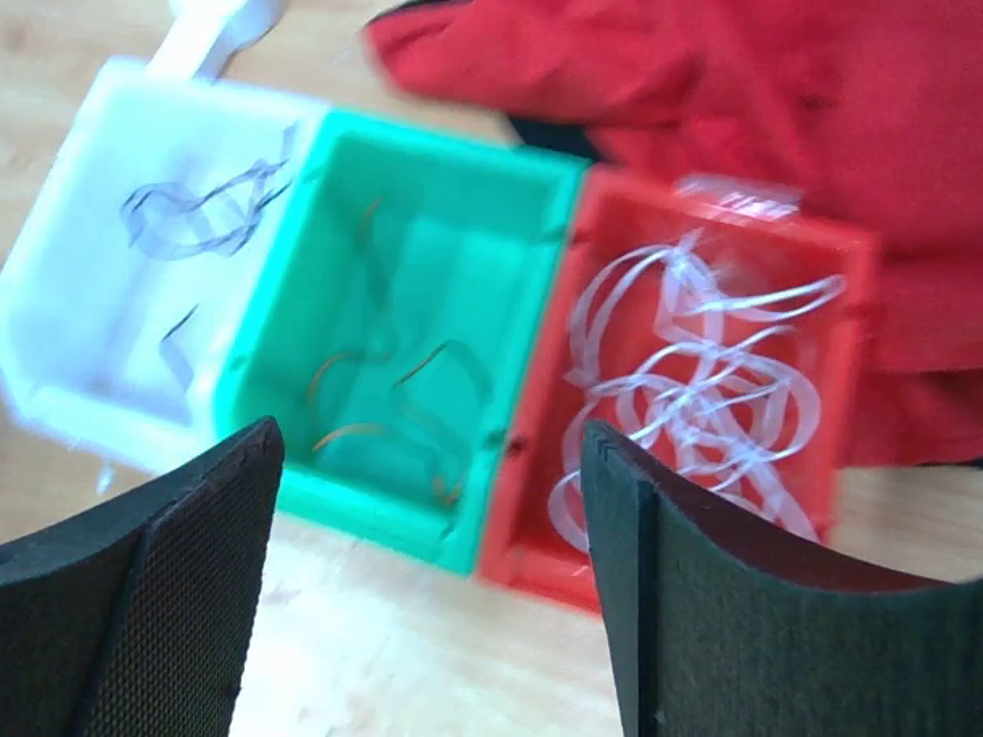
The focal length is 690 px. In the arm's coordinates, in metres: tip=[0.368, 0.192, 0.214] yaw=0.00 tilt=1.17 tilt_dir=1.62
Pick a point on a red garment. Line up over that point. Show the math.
Red garment: at (929, 92)
Going straight down, the gripper lands at: (481, 491)
Error right in the image ≈ 0.173 m
Error up in the image ≈ 0.143 m
Image right, in the arm's axes = (cos(yaw), sin(yaw)) = (cos(0.00), sin(0.00)) = (1.000, 0.000)
Image up, in the arm's axes = (-sin(yaw), cos(yaw)) = (0.000, 1.000)
Move = error right · image right + error up · image up = 0.173 · (1.000, 0.000) + 0.143 · (0.000, 1.000) = (0.173, 0.143) m
Goal = tip + move = (0.368, 0.192) + (0.173, 0.143) = (0.541, 0.335) m
Distance to move = √(0.173² + 0.143²) = 0.224 m
Lined up before the move (within 0.02 m)? 0.224 ≥ 0.02, so no
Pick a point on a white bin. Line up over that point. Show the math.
White bin: at (123, 411)
Going straight down, the gripper lands at: (481, 491)
Error right in the image ≈ -0.173 m
Error up in the image ≈ 0.041 m
Image right, in the arm's axes = (cos(yaw), sin(yaw)) = (cos(0.00), sin(0.00)) = (1.000, 0.000)
Image up, in the arm's axes = (-sin(yaw), cos(yaw)) = (0.000, 1.000)
Move = error right · image right + error up · image up = -0.173 · (1.000, 0.000) + 0.041 · (0.000, 1.000) = (-0.173, 0.041) m
Goal = tip + move = (0.368, 0.192) + (-0.173, 0.041) = (0.195, 0.233) m
Distance to move = √((-0.173)² + 0.041²) = 0.178 m
Lined up before the move (within 0.02 m)? 0.178 ≥ 0.02, so no
